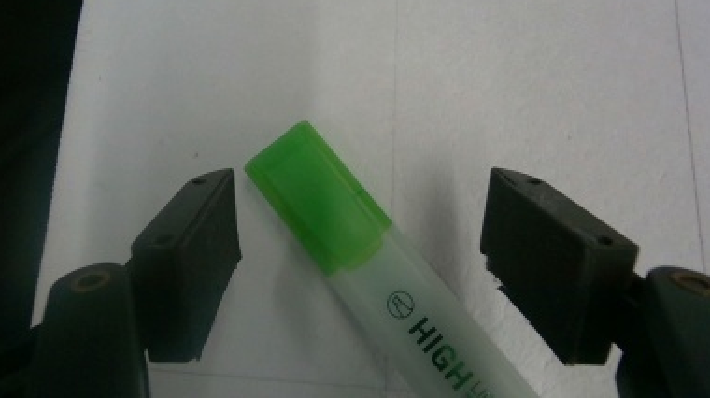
1. Set the gripper width for the green cap at (324,204): how wide is it, in mm? Number only.
22
2. Can you estimate how long the green cap at (324,204) is, in mm? Number only.
41
3. Depth of the green cap at (324,204) from the viewer, in mm? Number only.
112
